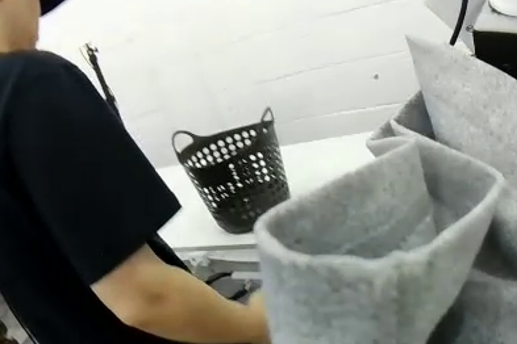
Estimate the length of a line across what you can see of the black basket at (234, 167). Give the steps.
Actual span ≈ 19.8 cm
Opposite edges: (195, 186), (281, 164)
Span in pixels = √((281 - 195)² + (186 - 164)²) = 89 px
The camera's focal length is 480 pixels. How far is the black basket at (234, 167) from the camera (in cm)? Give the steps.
Distance = focal length × actual span / span in pixels = 480 × 19.8 / 89 = 106.8 cm
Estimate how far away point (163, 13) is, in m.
1.816
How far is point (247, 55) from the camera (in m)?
1.785
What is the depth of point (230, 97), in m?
1.926
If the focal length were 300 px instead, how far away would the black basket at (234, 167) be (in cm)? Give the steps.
Distance = focal length × actual span / span in pixels = 300 × 19.8 / 89 = 66.7 cm
